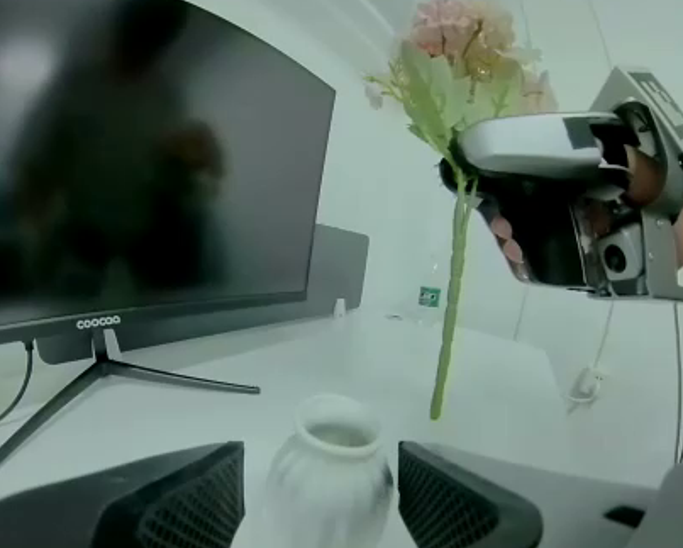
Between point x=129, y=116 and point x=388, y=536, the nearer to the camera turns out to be point x=388, y=536.
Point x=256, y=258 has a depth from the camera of 34.4 cm.
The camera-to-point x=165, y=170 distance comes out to 22.6 cm.
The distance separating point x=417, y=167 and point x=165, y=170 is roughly 100.5 cm.
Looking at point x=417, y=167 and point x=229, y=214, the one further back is point x=417, y=167.
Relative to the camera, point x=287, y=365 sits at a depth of 39.1 cm.
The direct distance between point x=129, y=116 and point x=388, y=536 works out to 43.0 cm.
